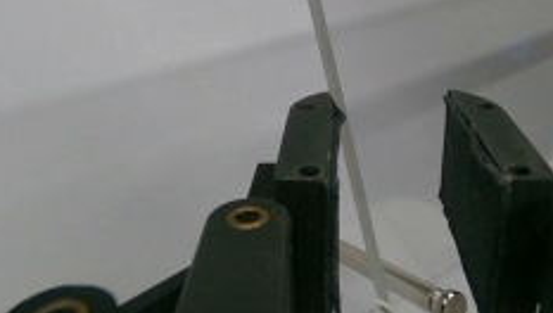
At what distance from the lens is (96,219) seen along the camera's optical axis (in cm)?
16.6

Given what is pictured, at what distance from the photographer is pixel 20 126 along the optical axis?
182 mm

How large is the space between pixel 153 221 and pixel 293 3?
0.128m

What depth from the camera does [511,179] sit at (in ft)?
0.234

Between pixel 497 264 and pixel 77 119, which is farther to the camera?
pixel 77 119

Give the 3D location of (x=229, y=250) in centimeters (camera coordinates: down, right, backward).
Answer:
(1.2, -0.6, -6.7)

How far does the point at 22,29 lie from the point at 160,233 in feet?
0.348

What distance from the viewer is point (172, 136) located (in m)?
0.187

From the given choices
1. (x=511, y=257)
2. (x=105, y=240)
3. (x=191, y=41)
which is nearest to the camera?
(x=511, y=257)

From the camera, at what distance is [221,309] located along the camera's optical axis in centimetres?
5.7

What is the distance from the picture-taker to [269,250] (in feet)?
0.217

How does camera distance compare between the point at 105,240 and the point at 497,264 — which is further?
the point at 105,240

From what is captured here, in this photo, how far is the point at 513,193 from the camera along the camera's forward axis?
7.2 cm

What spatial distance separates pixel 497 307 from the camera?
0.077 metres

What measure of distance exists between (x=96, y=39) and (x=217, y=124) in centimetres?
6.4

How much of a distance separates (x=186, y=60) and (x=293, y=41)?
0.157 ft

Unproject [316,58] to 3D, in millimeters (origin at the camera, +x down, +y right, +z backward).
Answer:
(-43, 18, -223)

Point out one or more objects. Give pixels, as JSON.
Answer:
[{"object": "metal standoff pin", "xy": [404, 288]}]
